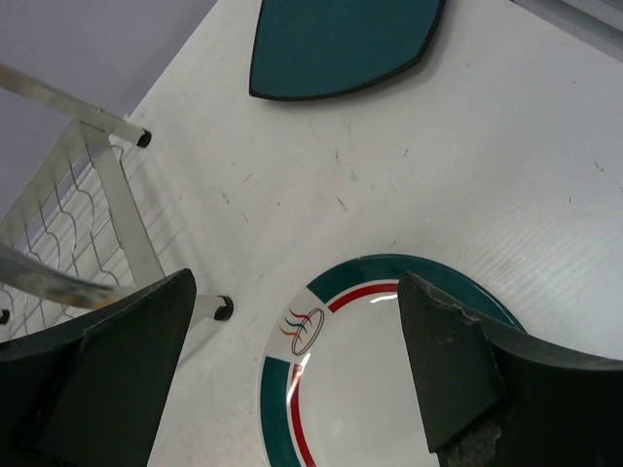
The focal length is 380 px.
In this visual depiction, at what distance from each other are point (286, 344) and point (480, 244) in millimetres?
156

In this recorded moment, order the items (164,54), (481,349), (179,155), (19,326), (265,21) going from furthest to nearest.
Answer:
1. (19,326)
2. (164,54)
3. (179,155)
4. (265,21)
5. (481,349)

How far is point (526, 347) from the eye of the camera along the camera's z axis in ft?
0.25

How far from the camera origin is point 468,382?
85mm

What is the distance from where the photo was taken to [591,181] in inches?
8.77

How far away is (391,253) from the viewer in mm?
279

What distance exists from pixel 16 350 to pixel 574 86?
0.988 feet

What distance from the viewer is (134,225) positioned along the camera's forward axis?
349 millimetres

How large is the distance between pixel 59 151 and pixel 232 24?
25.0cm

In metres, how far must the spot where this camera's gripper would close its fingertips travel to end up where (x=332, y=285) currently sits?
0.13

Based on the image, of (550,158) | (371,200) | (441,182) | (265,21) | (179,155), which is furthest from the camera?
(179,155)

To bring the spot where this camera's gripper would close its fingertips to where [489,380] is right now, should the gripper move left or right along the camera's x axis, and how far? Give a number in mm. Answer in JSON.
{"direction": "right", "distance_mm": 42}

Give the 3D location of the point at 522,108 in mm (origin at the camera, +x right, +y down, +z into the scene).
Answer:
(140, -87, 251)

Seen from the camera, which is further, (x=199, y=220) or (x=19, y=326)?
(x=19, y=326)

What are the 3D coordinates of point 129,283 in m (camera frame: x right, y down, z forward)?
(-0.210, 0.051, 0.437)

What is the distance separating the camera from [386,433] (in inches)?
9.80

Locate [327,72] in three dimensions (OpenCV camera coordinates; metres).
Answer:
(0.013, -0.142, 0.323)

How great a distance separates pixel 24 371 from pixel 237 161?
13.32 inches

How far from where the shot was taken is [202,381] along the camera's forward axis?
35.1 cm

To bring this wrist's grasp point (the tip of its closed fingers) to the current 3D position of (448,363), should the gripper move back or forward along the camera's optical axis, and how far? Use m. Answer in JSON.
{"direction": "back", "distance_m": 0.052}

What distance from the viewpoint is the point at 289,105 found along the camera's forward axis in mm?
361

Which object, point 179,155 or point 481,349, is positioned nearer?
point 481,349

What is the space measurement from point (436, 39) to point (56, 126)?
19.17 inches

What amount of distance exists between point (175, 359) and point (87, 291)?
14.8 centimetres

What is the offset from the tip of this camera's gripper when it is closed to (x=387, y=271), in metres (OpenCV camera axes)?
(0.058, 0.006, 0.108)

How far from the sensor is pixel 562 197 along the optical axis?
0.23m

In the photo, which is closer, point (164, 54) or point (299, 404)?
point (299, 404)
